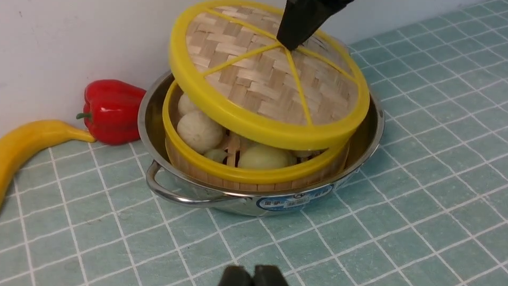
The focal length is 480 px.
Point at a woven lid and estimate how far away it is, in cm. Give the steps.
Location: (287, 97)
Edges: (174, 26), (358, 124)
Size in the image = sqrt((358 - 174)^2 + (124 - 26)^2) = 208 px
Actual size: about 20.4 cm
Depth = focal length * actual size / size in the image = 480 * 20.4 / 208 = 47.1 cm
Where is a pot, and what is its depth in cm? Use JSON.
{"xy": [247, 202], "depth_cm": 46.7}
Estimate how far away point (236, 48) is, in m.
0.459
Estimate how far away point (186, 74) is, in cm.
43.1
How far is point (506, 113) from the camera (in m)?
0.656
